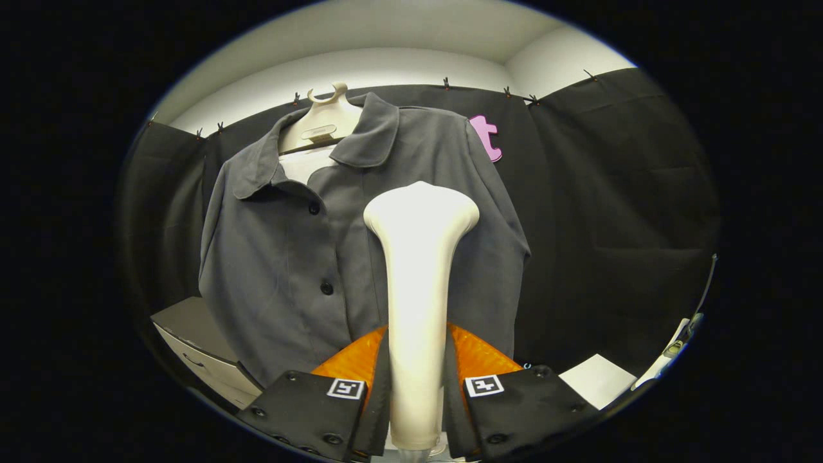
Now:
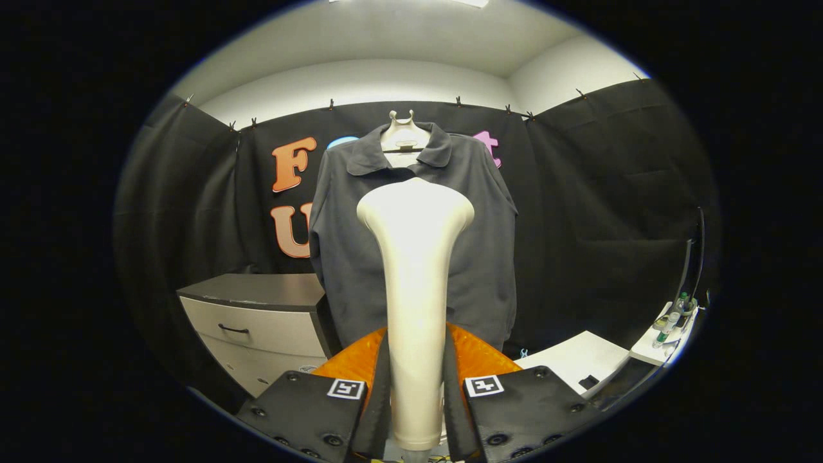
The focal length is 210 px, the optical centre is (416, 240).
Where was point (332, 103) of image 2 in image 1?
[297, 97]
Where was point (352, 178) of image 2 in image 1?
[239, 202]
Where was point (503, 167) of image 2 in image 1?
[502, 160]
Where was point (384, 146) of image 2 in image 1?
[287, 143]
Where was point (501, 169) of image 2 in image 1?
[497, 163]
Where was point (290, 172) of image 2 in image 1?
hidden
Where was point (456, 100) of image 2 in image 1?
[444, 82]
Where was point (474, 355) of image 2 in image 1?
on the gripper
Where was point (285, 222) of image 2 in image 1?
hidden
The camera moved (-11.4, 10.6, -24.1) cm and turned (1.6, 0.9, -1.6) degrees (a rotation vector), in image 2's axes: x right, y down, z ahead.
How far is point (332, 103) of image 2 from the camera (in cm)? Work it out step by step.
Match in image 1: (297, 97)
Lens distortion: too large to triangulate
Depth by eye ≈ 111.8 cm
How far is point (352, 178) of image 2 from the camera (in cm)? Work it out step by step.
Match in image 1: (239, 202)
Lens distortion: too large to triangulate
Depth by eye ≈ 46.6 cm
